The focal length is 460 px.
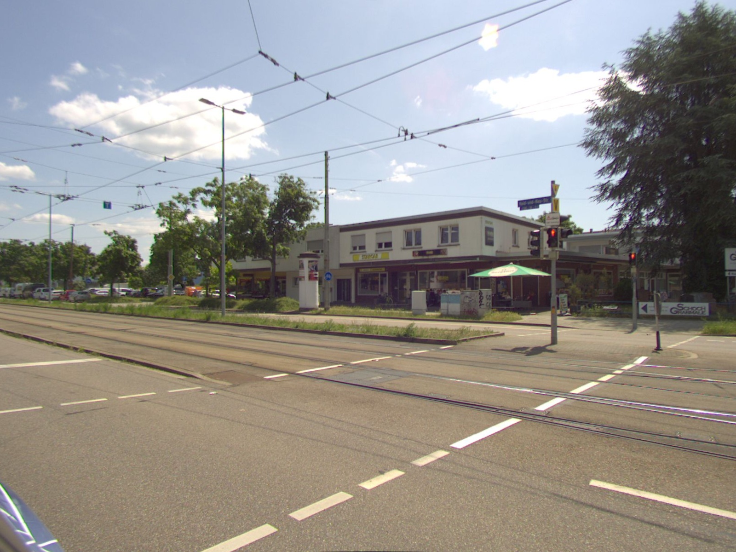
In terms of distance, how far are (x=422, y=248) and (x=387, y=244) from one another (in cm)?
365

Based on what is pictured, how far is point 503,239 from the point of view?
110ft

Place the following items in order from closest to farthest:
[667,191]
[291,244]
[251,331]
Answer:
[251,331], [667,191], [291,244]

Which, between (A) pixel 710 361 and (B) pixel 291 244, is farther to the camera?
(B) pixel 291 244

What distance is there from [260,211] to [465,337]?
2718 cm

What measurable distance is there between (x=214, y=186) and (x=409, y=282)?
19.6 metres

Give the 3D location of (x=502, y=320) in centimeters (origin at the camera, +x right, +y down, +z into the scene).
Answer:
(670, 217, 2274)

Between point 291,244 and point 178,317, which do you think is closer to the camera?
point 178,317

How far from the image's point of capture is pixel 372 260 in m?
37.8

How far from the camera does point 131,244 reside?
61265 mm

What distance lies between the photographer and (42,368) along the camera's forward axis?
8.99 metres

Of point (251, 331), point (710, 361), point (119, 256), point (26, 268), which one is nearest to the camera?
point (710, 361)

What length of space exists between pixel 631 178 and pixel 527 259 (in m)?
8.16

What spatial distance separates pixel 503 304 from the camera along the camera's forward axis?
28.6 meters

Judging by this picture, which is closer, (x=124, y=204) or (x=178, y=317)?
(x=124, y=204)

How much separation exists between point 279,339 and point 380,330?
325 cm

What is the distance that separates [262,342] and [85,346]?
462 cm

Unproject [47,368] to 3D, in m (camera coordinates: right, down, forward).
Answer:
(-6.27, 1.75, 9.08)

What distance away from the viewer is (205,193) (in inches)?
1616

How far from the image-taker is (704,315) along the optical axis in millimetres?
21669

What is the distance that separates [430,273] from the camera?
3852cm

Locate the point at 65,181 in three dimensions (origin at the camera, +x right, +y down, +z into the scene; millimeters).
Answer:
(-13527, -4090, 20722)

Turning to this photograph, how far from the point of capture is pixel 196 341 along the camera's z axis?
14.3 m
